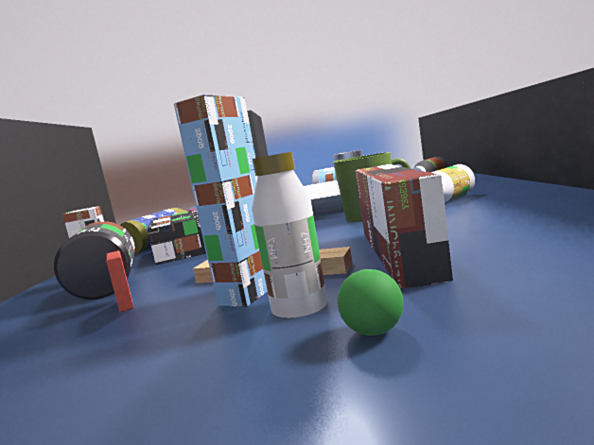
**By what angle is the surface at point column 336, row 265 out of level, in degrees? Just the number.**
90

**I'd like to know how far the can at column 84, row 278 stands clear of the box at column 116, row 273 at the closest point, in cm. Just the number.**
2.4

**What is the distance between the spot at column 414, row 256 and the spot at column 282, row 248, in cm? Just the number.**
10.3

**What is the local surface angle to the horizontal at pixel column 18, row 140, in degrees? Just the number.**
90

